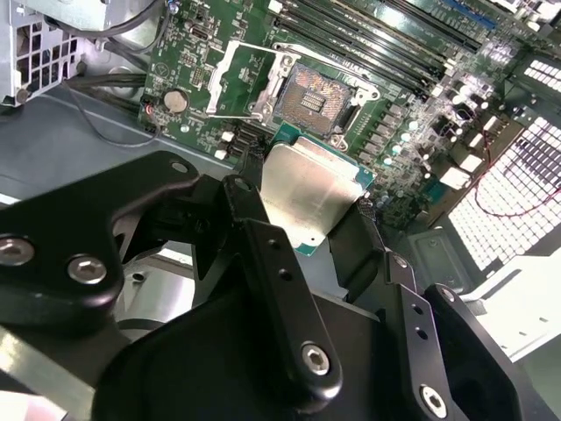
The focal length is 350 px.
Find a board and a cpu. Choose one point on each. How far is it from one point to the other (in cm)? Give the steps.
Board: pixel (197, 39), depth: about 28.6 cm
Cpu: pixel (311, 188), depth: about 14.4 cm
Offset across the image: about 15.5 cm
Depth offset = 28.6 - 14.4 = 14.2 cm
Straight-line distance = sqrt(offset across the image^2 + depth offset^2) = sqrt(15.5^2 + 14.2^2) = 21.0 cm
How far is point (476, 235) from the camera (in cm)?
29.5
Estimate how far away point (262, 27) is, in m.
0.279
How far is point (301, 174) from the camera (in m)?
0.143
